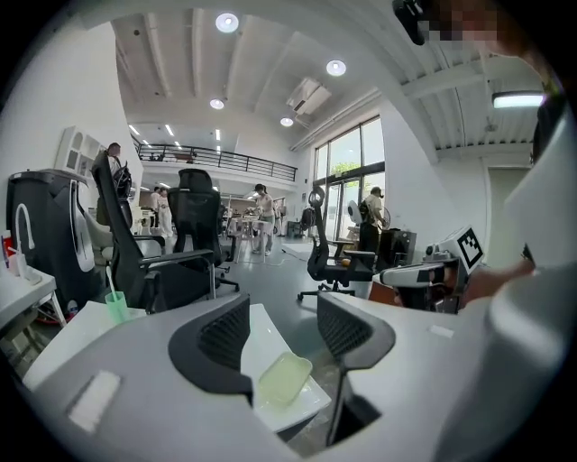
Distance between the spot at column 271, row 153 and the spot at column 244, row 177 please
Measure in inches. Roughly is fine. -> 74 in
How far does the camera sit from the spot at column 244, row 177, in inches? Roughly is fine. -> 220 in
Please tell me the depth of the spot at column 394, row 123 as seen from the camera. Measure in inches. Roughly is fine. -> 96 in
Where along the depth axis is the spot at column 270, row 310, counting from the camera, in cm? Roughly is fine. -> 110 cm
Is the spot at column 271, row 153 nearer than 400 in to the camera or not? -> yes
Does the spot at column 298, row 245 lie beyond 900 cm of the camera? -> no
